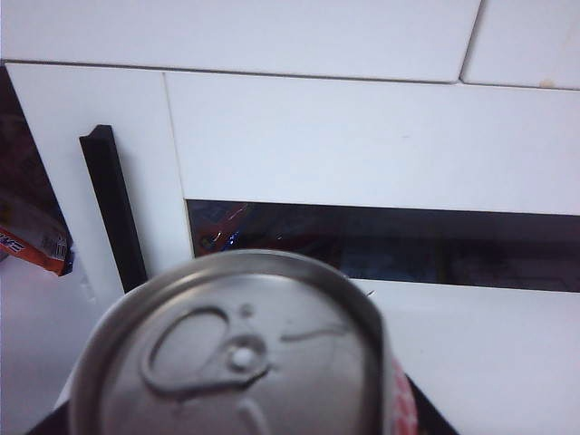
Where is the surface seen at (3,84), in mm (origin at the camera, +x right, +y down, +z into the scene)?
(-140, -63, 198)

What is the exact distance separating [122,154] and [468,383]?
21.0 cm

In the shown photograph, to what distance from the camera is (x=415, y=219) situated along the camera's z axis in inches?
9.87

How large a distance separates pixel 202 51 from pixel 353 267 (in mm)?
155

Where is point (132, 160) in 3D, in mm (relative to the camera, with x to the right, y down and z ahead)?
(-85, -29, 218)

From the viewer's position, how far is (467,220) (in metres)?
0.254

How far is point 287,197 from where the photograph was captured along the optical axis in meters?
0.233

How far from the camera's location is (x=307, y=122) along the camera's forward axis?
207mm

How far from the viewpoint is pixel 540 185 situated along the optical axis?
0.736 ft

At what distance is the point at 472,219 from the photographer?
254 mm

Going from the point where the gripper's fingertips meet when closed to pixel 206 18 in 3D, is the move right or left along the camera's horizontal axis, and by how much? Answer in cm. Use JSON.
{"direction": "left", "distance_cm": 2.9}

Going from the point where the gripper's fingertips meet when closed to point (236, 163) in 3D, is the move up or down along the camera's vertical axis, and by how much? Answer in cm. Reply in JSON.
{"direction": "up", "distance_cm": 6.5}

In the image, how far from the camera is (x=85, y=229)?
0.246 meters

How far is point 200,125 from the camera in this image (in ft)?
0.679

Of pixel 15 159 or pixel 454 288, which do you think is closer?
pixel 454 288

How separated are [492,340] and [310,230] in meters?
0.118

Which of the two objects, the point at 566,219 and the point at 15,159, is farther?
the point at 15,159

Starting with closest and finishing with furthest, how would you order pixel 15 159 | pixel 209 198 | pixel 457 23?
pixel 457 23
pixel 209 198
pixel 15 159

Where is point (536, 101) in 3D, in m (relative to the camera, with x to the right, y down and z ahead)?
(0.114, -0.054, 0.195)

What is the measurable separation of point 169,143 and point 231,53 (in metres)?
0.057

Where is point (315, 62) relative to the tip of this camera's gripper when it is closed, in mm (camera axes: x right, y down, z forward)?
(18, -108, 93)

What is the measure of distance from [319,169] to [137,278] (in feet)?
0.425

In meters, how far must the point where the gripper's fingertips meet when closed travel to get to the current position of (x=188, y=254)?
0.171

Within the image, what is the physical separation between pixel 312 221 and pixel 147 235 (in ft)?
0.326

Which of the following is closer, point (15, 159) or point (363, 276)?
point (363, 276)

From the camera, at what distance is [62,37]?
17.9cm

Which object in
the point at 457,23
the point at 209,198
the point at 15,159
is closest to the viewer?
the point at 457,23
